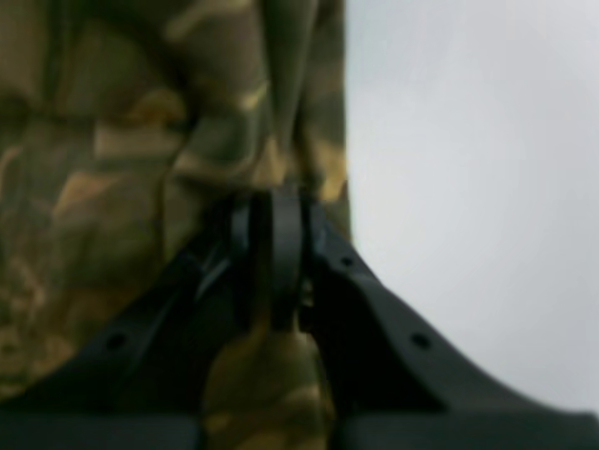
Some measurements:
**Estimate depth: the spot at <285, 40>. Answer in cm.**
12.0 cm.

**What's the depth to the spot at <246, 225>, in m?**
0.093 m.

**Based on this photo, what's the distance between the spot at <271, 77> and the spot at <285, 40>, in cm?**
1.3 cm.

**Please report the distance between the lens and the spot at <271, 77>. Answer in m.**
0.125 m.

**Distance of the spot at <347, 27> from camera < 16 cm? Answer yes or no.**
Yes.

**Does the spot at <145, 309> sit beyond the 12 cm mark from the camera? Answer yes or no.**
No.

